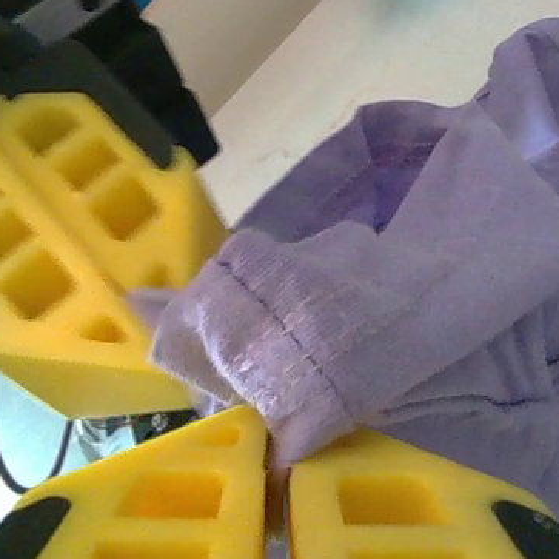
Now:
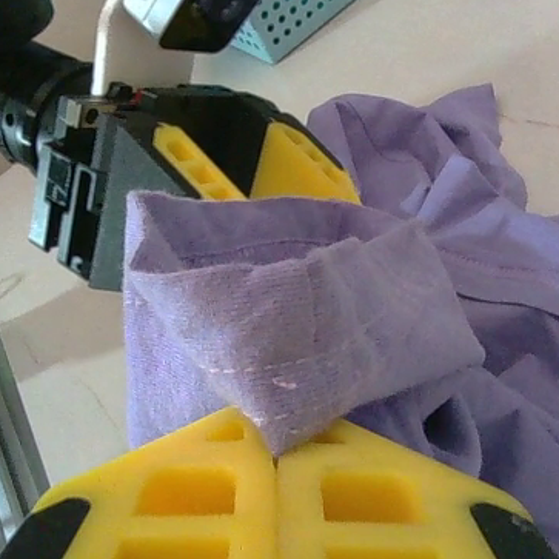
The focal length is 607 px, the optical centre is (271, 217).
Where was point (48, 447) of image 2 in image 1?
hidden
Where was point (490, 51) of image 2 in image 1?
out of view
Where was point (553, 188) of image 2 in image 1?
out of view
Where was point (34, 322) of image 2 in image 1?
hidden
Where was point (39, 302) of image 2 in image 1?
hidden
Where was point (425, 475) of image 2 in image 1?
on the gripper
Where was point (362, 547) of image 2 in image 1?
on the gripper
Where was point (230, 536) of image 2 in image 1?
on the gripper
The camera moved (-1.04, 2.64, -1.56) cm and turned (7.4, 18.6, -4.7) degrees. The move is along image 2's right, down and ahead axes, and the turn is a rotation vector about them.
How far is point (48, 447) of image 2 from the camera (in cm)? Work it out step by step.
Match in image 1: hidden, so can't triangulate
Depth ≈ 42.2 cm
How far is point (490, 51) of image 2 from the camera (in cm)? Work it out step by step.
Match in image 1: out of view, so can't triangulate
Depth ≈ 49.6 cm
